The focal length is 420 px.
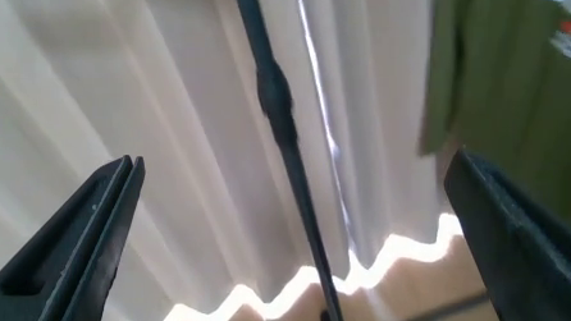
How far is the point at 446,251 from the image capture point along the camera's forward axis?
3.470ft

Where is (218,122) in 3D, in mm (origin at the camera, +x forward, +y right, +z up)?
(683, -110, 63)

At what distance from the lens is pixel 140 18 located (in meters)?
0.548

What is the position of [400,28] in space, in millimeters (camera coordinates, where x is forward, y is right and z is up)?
(647, 171, 197)

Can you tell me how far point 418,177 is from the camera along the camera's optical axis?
85.9 centimetres

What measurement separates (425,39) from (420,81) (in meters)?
0.074

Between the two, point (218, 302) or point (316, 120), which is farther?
point (218, 302)

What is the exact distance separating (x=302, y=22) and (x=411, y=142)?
33.0cm

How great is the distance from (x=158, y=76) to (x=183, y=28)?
0.253 ft

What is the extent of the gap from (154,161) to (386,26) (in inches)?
16.80

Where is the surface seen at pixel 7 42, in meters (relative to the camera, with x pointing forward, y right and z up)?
(0.524, -0.357, 0.152)

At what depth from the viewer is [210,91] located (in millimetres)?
647

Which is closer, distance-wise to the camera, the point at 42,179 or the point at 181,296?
the point at 42,179

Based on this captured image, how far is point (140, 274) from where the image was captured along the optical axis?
87.9cm

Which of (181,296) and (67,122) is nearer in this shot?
(67,122)

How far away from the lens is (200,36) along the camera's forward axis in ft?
1.944

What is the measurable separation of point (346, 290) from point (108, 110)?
0.724 m

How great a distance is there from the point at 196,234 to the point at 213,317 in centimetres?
30.3

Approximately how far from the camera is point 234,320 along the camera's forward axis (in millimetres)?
1031

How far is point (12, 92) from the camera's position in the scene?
564mm

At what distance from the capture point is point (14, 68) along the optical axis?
1.785 feet
